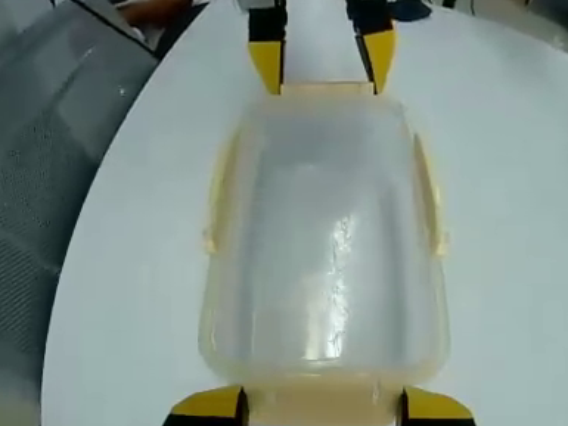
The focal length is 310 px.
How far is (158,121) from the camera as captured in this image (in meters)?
0.31

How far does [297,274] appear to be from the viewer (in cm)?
19.0

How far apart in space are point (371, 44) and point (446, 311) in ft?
0.62

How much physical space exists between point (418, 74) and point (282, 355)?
34.3 cm

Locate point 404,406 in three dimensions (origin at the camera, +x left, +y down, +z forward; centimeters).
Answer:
(-3.9, 6.4, 8.3)

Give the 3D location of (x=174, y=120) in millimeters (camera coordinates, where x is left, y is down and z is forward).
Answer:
(117, -99, 306)

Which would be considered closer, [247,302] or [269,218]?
[247,302]

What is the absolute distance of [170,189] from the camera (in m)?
0.26

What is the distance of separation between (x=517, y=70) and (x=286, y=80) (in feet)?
1.21

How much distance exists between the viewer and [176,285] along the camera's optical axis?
0.21m

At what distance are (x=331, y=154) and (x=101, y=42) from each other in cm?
33.3

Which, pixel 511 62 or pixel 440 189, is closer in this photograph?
pixel 440 189

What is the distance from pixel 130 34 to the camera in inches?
13.47

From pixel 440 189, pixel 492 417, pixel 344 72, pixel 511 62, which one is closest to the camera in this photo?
pixel 492 417

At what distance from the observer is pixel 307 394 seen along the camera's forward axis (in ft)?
0.35

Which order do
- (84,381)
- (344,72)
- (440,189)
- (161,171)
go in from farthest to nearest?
(344,72)
(161,171)
(440,189)
(84,381)

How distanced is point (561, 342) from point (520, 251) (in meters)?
0.09

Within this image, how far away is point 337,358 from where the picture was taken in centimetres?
16.6

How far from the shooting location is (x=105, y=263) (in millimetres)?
228

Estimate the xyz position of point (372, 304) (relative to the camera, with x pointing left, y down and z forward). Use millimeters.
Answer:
(-53, 56, 177)

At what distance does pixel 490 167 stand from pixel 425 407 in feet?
0.85

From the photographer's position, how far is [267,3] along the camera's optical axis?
0.16 meters

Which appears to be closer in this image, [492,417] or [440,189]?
[492,417]
